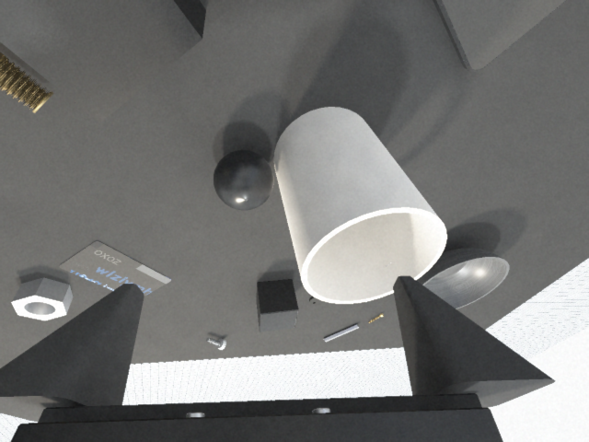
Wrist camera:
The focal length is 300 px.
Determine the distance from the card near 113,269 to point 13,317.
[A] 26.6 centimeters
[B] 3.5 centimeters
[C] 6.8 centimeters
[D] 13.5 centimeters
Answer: D
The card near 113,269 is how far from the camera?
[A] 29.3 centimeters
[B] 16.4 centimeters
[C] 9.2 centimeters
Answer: A
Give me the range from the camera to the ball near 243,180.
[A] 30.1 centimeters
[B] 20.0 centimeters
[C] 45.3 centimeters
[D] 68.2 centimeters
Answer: B
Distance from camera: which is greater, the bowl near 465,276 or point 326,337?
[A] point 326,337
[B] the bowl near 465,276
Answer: A
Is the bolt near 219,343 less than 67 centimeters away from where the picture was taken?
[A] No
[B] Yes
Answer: B
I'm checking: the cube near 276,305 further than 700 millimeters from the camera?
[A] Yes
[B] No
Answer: B
